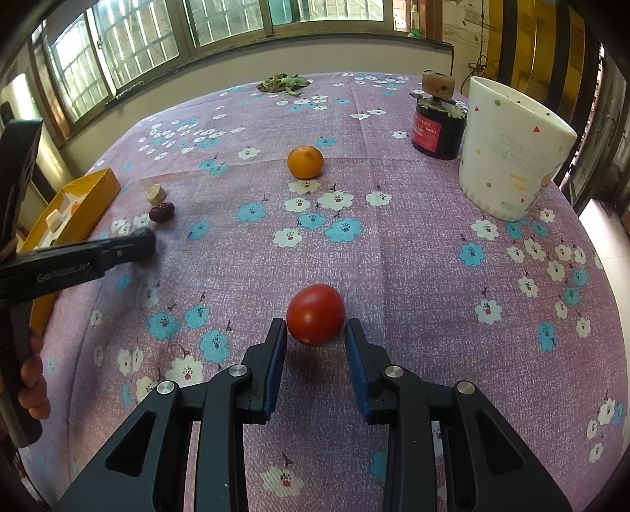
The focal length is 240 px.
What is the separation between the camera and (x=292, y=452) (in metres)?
0.094

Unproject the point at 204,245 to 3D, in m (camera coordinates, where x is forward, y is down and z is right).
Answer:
(0.176, -0.014, -0.084)

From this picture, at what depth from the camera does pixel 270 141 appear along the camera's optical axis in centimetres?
26.3

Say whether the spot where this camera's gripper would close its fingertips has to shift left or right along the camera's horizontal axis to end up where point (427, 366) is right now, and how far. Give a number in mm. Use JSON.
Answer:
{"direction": "right", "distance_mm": 61}

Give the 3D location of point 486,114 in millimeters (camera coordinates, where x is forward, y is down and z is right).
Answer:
(113, -104, 122)

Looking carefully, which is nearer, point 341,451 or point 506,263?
point 341,451

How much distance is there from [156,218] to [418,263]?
22.8 cm

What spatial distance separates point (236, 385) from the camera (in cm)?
6.8

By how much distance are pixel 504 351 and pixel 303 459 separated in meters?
0.129

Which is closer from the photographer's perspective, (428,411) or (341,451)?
(428,411)

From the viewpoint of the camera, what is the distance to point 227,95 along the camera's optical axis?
444mm

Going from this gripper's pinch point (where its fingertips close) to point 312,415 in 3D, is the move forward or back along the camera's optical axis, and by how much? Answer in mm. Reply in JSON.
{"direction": "back", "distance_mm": 24}

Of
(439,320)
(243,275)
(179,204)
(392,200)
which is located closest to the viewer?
(439,320)

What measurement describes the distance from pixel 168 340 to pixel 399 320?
14.2 cm

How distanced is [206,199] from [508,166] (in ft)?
0.847

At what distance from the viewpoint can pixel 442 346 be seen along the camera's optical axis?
0.380 feet

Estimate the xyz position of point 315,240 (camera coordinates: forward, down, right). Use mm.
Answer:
(168, -16, 2)

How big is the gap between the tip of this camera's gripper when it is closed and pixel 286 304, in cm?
2.5

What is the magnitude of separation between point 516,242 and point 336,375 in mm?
176

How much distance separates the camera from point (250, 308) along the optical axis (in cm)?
14.3

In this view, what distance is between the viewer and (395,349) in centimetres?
12.0

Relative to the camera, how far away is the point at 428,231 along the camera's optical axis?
0.531 ft

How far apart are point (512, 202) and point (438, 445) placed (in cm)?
18.1

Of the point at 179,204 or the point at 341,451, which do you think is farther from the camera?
the point at 179,204

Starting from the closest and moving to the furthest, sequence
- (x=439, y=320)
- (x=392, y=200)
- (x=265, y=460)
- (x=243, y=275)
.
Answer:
1. (x=265, y=460)
2. (x=439, y=320)
3. (x=243, y=275)
4. (x=392, y=200)

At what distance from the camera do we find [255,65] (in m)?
0.873

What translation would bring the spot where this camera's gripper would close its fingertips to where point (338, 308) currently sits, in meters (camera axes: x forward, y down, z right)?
(-0.017, -0.015, 0.011)
